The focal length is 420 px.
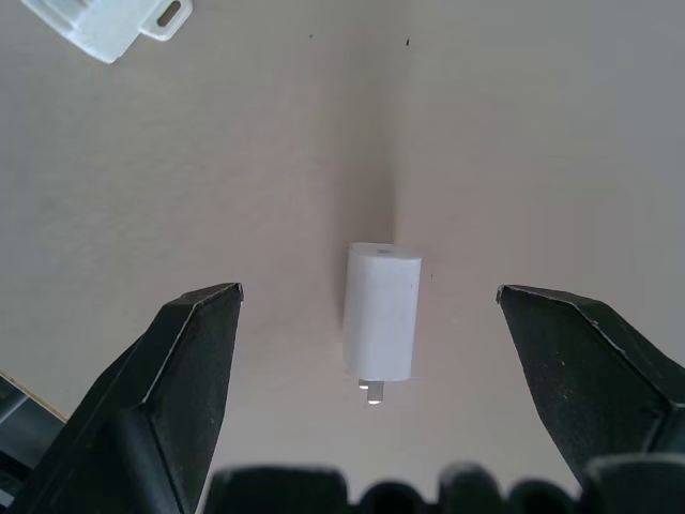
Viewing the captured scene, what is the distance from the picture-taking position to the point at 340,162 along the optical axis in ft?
0.562

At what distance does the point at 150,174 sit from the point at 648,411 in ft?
0.537

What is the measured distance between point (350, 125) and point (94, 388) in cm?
13.6

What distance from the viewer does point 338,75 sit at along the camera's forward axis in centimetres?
16.6

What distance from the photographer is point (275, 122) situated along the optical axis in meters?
0.166

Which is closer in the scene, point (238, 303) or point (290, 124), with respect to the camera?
point (238, 303)

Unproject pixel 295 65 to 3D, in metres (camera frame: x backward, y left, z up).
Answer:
(-0.163, 0.016, 0.074)

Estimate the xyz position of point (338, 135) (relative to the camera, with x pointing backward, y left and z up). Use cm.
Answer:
(-17.0, -0.1, 4.9)

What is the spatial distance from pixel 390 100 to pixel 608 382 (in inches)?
5.31

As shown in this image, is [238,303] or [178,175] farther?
[178,175]

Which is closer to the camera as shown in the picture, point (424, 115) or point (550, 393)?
point (550, 393)

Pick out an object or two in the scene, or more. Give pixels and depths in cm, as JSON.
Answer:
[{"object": "charger", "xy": [382, 311], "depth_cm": 15.2}]

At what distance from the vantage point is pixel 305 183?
171 millimetres

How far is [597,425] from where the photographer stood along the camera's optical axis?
70mm

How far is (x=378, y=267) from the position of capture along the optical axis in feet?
0.489

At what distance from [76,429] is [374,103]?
150mm

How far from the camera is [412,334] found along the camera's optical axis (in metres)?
0.156

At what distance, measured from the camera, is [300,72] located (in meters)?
0.164
